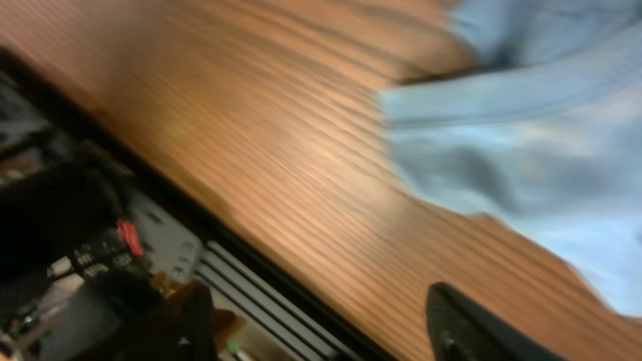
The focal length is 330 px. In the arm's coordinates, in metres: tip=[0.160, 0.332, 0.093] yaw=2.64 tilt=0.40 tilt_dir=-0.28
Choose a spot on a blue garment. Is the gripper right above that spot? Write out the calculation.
Blue garment: at (516, 136)
Spot straight below the gripper: (390, 157)
Gap right in the image ≈ 0.056 m
Gap up in the image ≈ 0.021 m
Image right, in the arm's axes = (cos(yaw), sin(yaw)) = (cos(2.64), sin(2.64)) = (-0.877, 0.481)
Image up, in the arm's axes = (-sin(yaw), cos(yaw)) = (-0.481, -0.877)
Move = gap right × image right + gap up × image up = 0.056 × (-0.877, 0.481) + 0.021 × (-0.481, -0.877) = (-0.059, 0.009) m
Goal = tip + move = (0.160, 0.332) + (-0.059, 0.009) = (0.101, 0.341) m
Distance to move = √((-0.059)² + 0.009²) = 0.060 m
Lined up (within 0.02 m)? 0.060 ≥ 0.02, so no
